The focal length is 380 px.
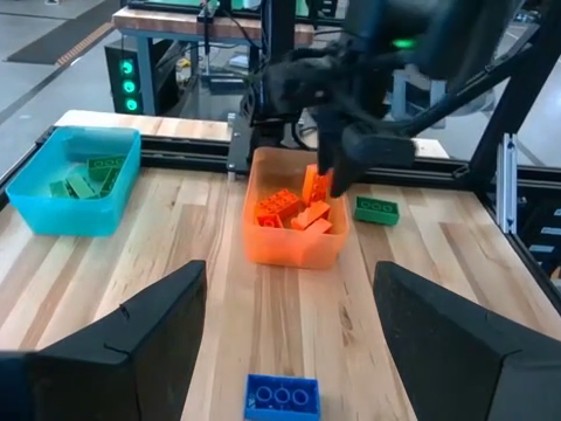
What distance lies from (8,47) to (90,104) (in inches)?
64.16

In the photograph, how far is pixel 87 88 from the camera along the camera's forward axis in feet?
9.764

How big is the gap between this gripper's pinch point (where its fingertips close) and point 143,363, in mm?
58

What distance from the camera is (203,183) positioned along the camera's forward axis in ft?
1.983

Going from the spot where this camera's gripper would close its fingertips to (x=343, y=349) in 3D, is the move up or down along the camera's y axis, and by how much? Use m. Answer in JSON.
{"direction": "down", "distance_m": 0.124}

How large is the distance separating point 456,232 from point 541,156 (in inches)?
104.15

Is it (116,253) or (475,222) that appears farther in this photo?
(475,222)

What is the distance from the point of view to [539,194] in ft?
2.175

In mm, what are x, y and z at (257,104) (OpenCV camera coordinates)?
(-35, -159, 571)

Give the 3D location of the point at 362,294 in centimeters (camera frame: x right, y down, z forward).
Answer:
(9.8, 10.0, 45.7)

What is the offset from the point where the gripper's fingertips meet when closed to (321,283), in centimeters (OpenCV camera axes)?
(4.5, 6.9, 35.4)

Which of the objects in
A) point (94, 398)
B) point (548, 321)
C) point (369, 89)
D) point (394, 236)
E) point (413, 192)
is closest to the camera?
point (94, 398)

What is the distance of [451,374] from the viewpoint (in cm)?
7.4

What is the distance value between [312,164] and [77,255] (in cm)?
35.4

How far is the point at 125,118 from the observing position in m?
0.754

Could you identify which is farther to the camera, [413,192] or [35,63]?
[35,63]

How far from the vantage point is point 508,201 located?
0.596m

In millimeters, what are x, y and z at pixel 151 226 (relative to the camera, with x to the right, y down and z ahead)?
(-177, 22, 511)

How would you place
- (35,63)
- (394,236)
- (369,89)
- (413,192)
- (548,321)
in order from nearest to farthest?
(369,89) < (548,321) < (394,236) < (413,192) < (35,63)

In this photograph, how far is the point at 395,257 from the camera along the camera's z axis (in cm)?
51.4

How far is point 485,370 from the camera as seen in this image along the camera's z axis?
0.065 m

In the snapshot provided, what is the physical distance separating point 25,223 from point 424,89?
5.993ft

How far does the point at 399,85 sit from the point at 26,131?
7.554 ft

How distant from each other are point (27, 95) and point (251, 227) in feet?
10.323

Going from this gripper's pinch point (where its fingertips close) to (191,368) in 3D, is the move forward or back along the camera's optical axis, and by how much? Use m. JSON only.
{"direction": "back", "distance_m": 0.022}

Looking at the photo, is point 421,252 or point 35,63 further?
point 35,63

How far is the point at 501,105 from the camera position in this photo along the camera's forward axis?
0.572m
